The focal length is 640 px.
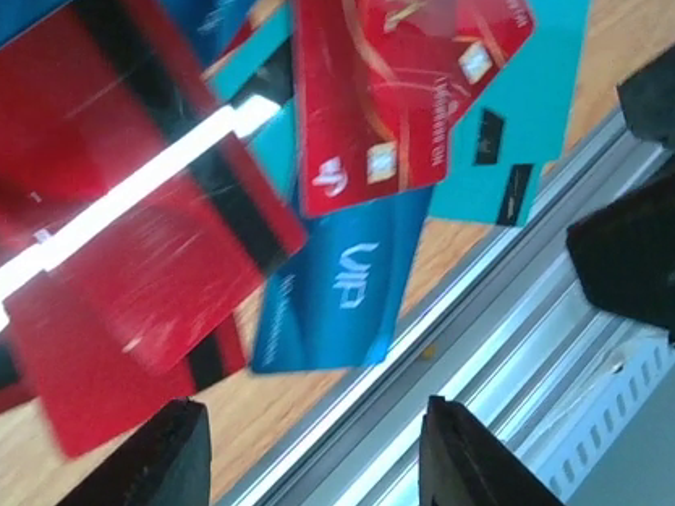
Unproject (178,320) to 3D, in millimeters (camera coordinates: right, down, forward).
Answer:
(-41, 17, 162)

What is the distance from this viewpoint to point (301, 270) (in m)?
0.182

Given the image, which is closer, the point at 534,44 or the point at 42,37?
the point at 42,37

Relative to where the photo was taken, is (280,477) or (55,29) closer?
(55,29)

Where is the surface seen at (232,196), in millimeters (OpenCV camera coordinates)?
(-27, -14, 159)

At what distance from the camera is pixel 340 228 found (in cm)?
18.5

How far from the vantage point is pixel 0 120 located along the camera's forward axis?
0.122 m

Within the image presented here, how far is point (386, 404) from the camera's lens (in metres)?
0.240

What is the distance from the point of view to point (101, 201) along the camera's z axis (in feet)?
0.458

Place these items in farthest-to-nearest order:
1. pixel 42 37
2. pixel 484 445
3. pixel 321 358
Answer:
pixel 321 358 > pixel 42 37 > pixel 484 445

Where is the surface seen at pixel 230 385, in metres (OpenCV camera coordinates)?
(-0.030, 0.037, 0.181)

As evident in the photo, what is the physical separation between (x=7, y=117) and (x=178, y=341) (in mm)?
70

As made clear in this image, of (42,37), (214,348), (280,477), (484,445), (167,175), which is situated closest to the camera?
(484,445)

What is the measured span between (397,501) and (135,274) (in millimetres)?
148

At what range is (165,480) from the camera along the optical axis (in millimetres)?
76

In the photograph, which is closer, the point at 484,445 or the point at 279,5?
the point at 484,445

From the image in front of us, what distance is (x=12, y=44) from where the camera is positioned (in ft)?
0.389

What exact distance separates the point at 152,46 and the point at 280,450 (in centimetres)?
13.2

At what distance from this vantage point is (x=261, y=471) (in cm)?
20.5

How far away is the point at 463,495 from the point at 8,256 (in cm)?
10.5

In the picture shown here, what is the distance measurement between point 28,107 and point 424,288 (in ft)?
0.453

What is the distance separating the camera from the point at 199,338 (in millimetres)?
168

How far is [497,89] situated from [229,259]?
10.6 cm
